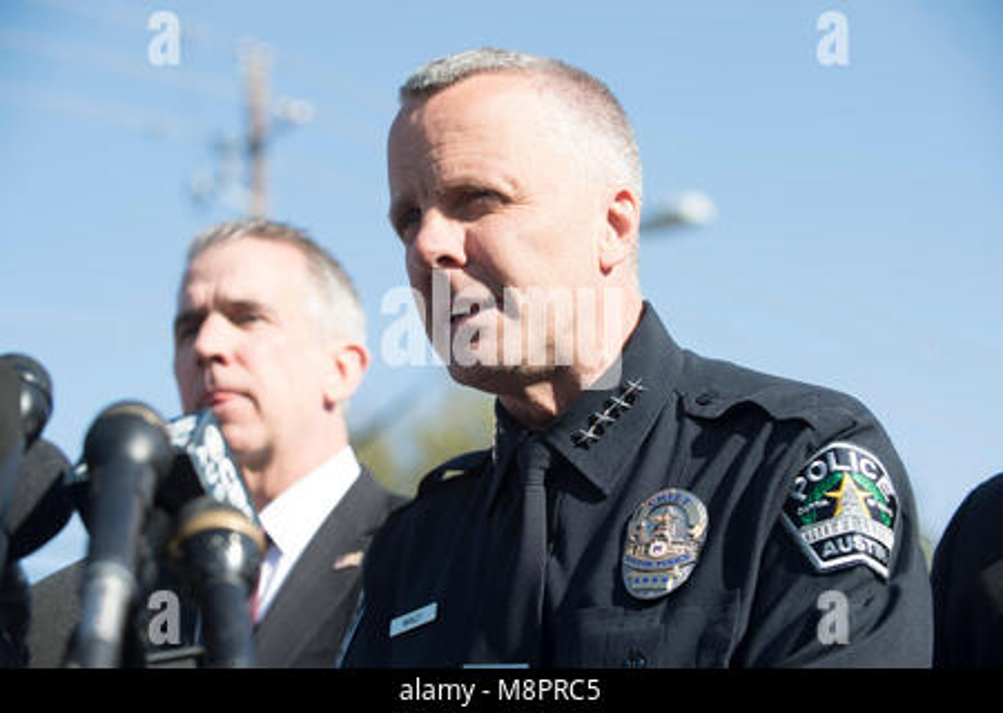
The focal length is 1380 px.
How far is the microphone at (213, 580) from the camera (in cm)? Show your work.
Edge pixels: (221, 504), (205, 665)
Physical span parallel to the image plane ≈ 25.9 cm
Apparent span = √((221 − 205)² + (665 − 504)²) = 162 px
Depth = focal length × physical span / apparent span = 1380 × 25.9 / 162 = 220.6 cm
